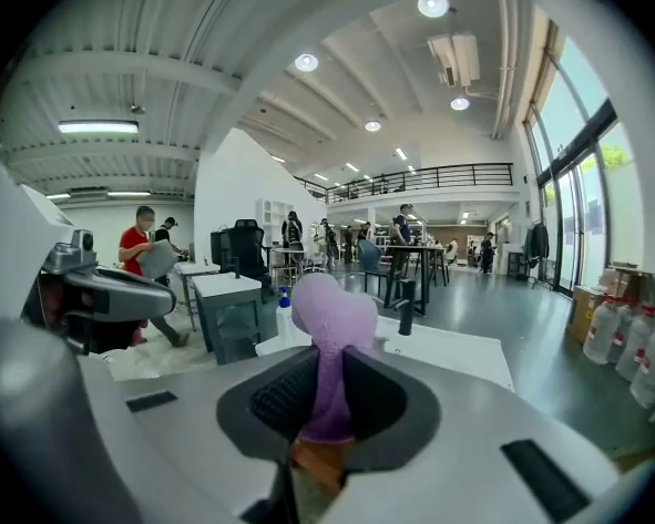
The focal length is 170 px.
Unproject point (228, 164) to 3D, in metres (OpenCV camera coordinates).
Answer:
(-2.128, -2.092, 3.036)

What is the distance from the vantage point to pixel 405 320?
0.47 metres

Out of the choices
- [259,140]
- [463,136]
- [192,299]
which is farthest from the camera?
[259,140]

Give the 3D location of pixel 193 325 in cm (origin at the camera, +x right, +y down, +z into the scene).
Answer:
(-178.3, 82.1, 180.7)

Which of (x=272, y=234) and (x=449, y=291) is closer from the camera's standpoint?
(x=449, y=291)

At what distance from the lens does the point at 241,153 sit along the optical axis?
10.739ft

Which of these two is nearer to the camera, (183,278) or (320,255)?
(183,278)

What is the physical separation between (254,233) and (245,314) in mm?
1431

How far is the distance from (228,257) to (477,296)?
3.86 m

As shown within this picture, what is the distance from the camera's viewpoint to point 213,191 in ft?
8.94

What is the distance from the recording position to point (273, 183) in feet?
13.46

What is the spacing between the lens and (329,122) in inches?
233.30

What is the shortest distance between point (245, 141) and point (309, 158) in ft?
18.11

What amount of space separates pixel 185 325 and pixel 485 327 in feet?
11.92

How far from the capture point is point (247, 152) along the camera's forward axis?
341.8 centimetres

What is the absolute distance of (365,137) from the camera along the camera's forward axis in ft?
20.16

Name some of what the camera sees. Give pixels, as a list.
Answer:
- purple cloth (331, 319)

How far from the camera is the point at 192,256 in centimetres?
286.7
